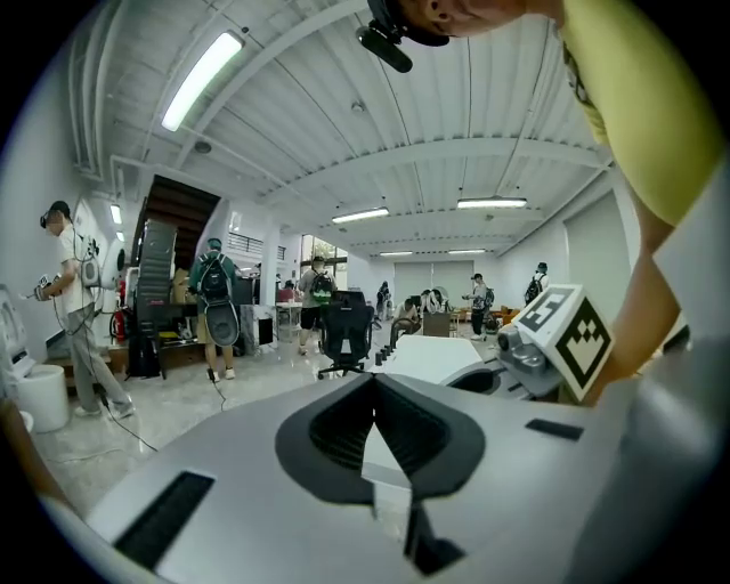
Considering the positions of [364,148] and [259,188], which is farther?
[259,188]

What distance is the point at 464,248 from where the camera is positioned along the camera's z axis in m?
4.249

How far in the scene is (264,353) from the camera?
2.453 metres

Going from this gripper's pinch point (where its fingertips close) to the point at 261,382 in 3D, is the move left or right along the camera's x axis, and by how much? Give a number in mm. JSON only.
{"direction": "left", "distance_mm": 1197}

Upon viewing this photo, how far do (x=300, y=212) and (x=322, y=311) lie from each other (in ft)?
9.412

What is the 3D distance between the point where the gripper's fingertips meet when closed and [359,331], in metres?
1.612

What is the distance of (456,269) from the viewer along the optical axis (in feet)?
14.158

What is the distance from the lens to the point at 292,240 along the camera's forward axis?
14.931ft

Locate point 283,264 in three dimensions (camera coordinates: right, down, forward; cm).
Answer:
(-241.1, -76.9, 460.4)

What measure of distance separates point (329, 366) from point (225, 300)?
1.552 m

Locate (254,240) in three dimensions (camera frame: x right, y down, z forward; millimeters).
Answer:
(-4629, -2088, 6183)

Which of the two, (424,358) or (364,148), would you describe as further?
(364,148)

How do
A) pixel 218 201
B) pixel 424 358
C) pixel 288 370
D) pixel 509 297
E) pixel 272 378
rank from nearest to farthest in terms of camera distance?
pixel 424 358, pixel 272 378, pixel 288 370, pixel 218 201, pixel 509 297

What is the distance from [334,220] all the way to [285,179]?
117.4 cm

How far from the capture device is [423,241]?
4387mm

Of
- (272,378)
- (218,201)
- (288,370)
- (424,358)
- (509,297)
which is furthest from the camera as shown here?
(509,297)

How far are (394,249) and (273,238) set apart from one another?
9.587 ft

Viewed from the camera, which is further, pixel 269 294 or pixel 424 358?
pixel 269 294

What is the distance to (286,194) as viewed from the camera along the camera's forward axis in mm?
2538

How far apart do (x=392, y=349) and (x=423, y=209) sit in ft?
10.236

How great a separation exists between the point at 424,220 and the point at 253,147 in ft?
11.321

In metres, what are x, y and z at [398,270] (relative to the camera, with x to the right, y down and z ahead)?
(0.821, -0.536, 4.537)

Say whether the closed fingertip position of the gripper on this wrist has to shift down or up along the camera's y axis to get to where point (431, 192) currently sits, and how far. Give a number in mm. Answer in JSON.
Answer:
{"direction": "up", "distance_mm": 1806}

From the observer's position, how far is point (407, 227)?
13.224ft

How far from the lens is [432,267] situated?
173.54 inches

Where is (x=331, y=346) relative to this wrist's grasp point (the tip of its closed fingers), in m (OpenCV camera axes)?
(-0.381, 0.513, 1.585)

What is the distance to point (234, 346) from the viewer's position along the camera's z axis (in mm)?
2261
